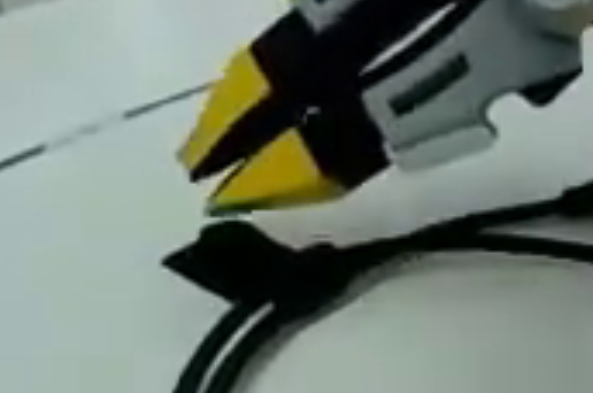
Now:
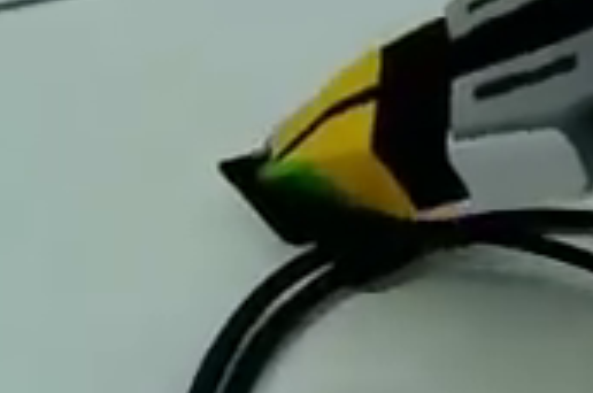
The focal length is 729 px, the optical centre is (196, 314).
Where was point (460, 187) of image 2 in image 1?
moved
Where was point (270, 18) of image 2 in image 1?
[122, 134]
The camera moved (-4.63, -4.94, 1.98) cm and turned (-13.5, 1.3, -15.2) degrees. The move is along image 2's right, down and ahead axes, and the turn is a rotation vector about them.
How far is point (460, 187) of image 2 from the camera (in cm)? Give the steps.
Same point in image 1: it moved, so can't triangulate
Depth by eye ≈ 17.5 cm
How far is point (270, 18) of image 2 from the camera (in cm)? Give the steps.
Same point in image 1: (122, 134)
Lens distortion: too large to triangulate
Depth by eye ≈ 33.8 cm
